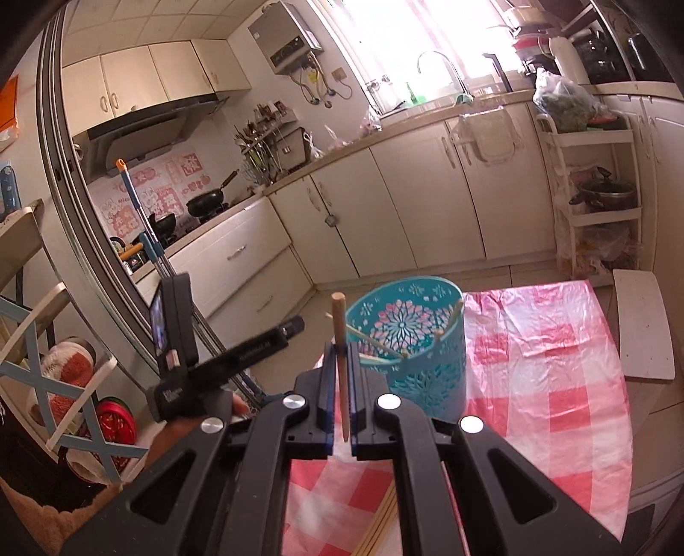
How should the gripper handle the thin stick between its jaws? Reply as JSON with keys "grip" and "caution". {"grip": "Close both jaws gently and evenly on the stick, keeping it upright", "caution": "Avoid squeezing hard or bending it, as it is thin and could slip or snap"}
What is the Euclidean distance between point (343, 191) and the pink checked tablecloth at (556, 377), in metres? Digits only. 1.22
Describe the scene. A black two-jawed gripper is working over a checked cloth in a kitchen, with a patterned basket and some thin sticks in front of it. Behind are pale cabinets, a stove with pans under a range hood, and a sink below a bright window. A white shelf unit with a pot and bags stands on the right, and another hand-held device is visible on the left.
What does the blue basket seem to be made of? Plastic, by the look of it
